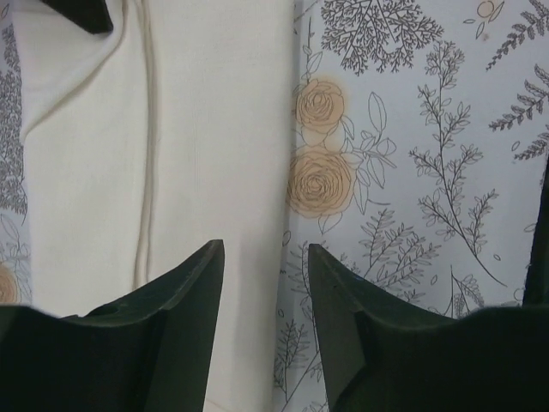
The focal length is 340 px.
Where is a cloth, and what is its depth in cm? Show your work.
Position in the image: (422, 136)
Edges: (287, 198), (537, 213)
Span in the image = √((537 - 287)² + (213 - 198)²) = 250 px
Actual span ≈ 12.9 cm
Depth = focal length · actual span / span in the image = 340 · 12.9 / 250 = 17.5 cm
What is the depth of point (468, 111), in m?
0.169
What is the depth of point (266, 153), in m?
0.189
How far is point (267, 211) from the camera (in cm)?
19.4
